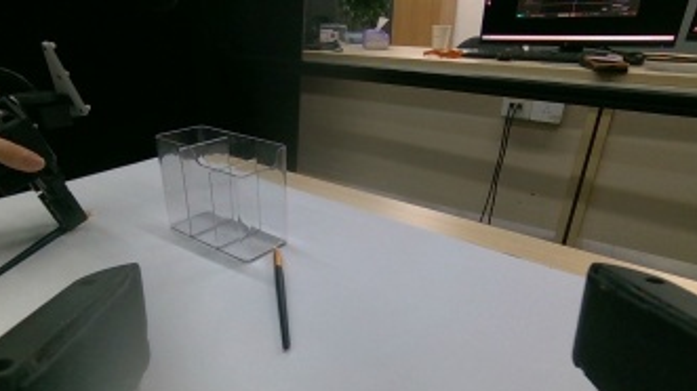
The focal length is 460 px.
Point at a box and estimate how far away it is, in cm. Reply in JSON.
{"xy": [220, 213], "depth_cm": 42.4}
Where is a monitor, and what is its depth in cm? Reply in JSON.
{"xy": [575, 24], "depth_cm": 152.3}
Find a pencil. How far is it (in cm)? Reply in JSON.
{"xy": [279, 257], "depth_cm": 42.6}
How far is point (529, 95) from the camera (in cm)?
105.9
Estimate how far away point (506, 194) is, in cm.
152.3
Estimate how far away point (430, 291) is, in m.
0.388
